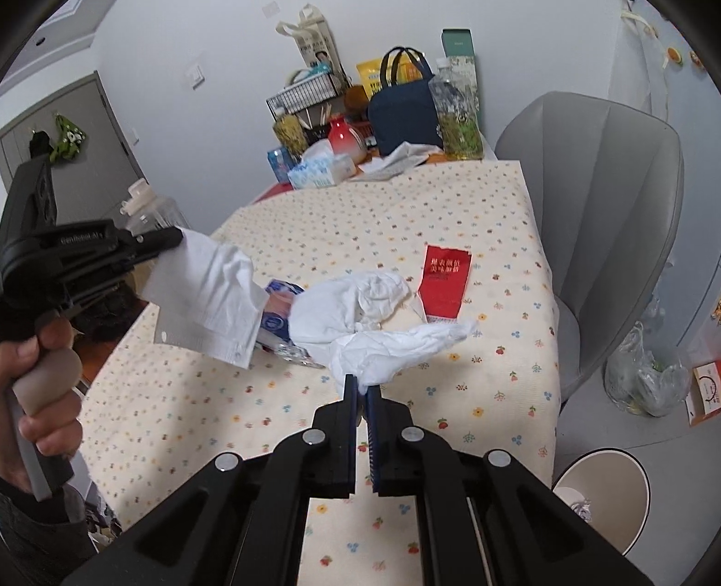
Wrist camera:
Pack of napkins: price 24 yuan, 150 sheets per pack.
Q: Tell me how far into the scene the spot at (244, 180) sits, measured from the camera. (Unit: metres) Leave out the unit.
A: 1.216
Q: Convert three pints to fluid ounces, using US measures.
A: 48 US fluid ounces
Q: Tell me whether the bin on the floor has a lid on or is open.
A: The bin is open at the top.
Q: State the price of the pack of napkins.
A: 24 yuan
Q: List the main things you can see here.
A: Table, grey chair, white tissues or cloths, red packet, navy bag, clear bottle, bin, black grippers
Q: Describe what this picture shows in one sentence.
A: A black gripper holds a crumpled white tissue or cloth above a table with a patterned cover, while a hand at the left holds another gripper with a white sheet in it.
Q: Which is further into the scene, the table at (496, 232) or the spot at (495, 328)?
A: table at (496, 232)
